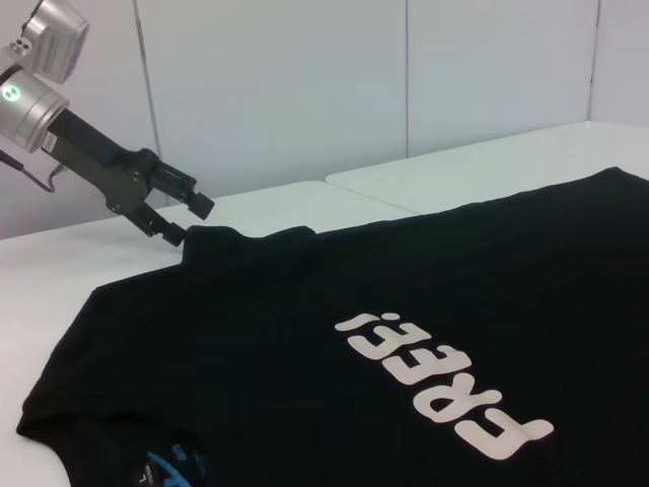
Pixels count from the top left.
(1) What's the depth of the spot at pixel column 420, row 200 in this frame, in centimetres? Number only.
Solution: 75.7
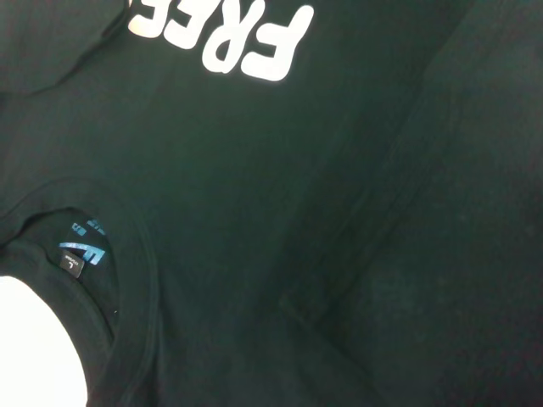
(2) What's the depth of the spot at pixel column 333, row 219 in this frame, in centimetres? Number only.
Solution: 25.2
